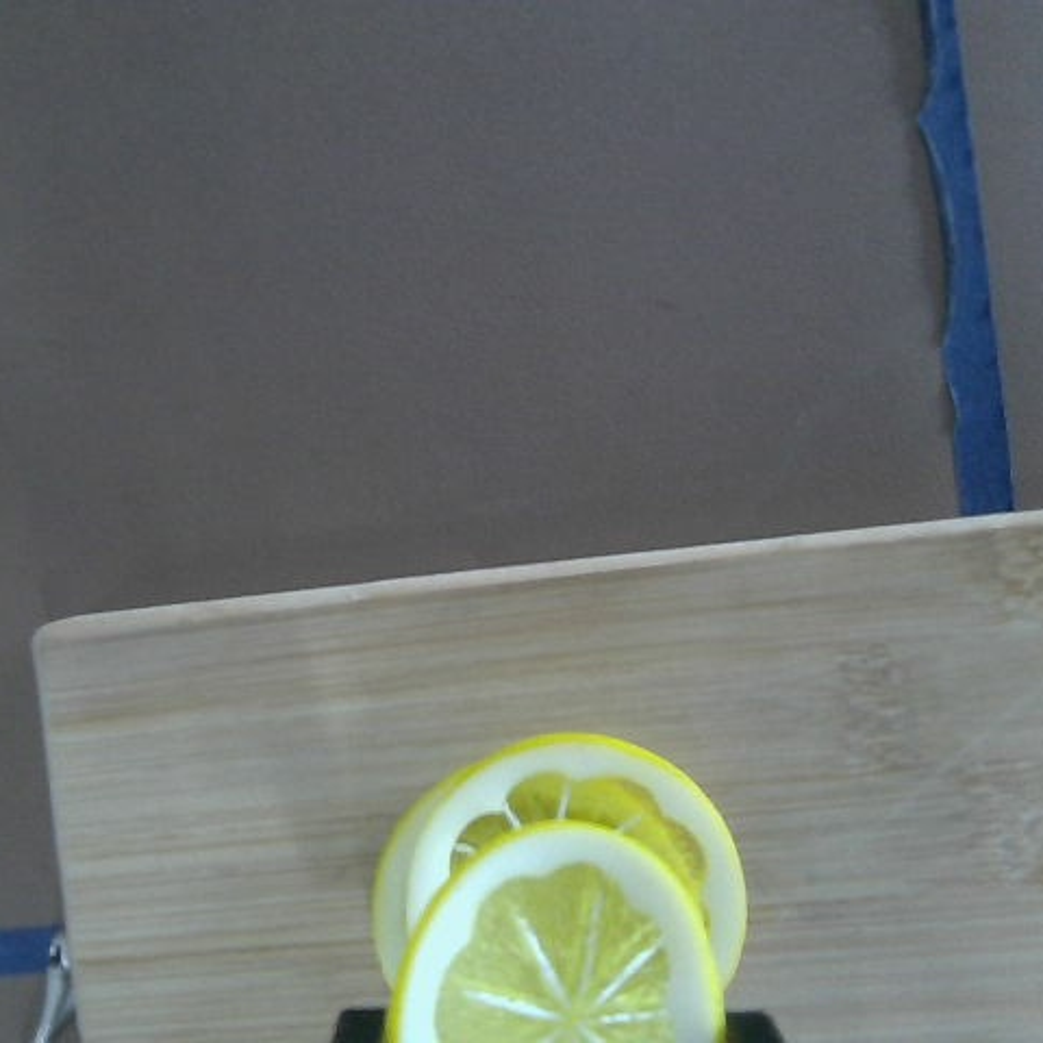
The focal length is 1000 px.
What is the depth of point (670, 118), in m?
0.197
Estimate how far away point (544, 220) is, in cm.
20.0
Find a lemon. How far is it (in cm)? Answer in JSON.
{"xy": [566, 935], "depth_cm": 13.3}
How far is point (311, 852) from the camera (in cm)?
19.1
